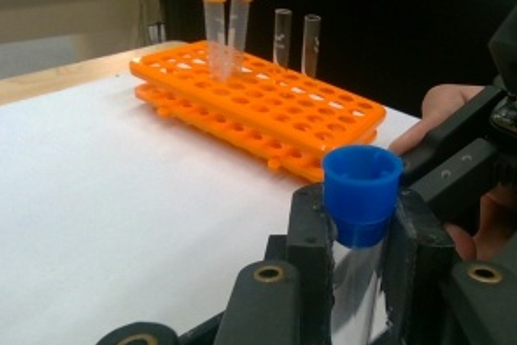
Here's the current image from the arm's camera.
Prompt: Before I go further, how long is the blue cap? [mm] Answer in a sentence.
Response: I'd say 25 mm.

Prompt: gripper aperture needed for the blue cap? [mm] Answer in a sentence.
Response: I'd put it at 17 mm.

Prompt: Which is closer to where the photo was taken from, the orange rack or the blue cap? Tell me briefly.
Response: The blue cap.

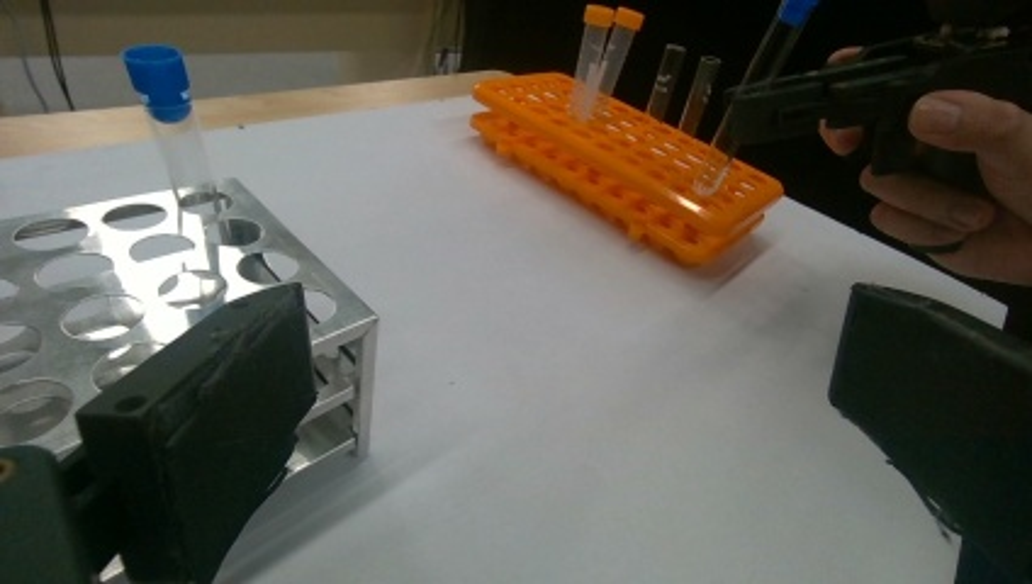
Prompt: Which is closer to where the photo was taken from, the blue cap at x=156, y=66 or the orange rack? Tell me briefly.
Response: The blue cap.

